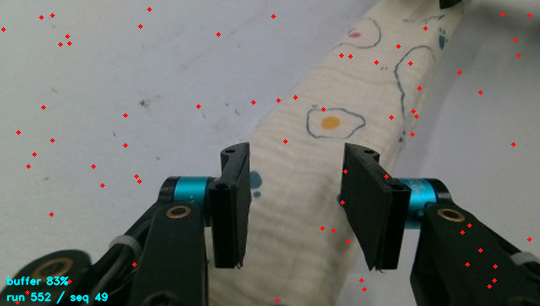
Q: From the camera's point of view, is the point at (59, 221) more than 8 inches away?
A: no
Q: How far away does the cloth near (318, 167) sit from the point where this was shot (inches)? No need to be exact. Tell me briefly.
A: Estimated at 5 inches.
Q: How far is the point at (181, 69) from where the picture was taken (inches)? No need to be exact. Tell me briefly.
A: 8 inches or so.
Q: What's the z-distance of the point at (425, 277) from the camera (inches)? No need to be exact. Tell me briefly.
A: Roughly 3 inches from the viewpoint.
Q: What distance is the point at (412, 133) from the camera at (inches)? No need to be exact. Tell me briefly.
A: About 7 inches.
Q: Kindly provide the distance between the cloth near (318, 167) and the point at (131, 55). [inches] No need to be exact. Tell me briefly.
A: That's roughly 6 inches.
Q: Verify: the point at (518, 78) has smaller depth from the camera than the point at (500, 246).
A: no
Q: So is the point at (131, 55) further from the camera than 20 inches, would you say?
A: no
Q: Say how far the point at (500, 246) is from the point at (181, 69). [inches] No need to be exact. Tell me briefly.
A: That's roughly 8 inches.
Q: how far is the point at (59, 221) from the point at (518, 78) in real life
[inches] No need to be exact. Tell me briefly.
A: Just about 13 inches.
